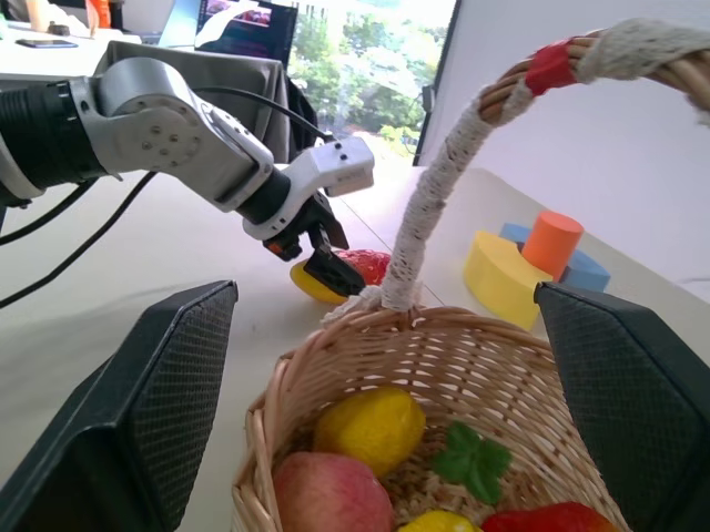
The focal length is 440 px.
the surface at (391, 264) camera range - 23 centimeters
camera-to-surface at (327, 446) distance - 23 centimeters
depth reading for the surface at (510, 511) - 23 centimeters
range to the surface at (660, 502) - 6 centimeters
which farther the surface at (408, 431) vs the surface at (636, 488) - the surface at (408, 431)
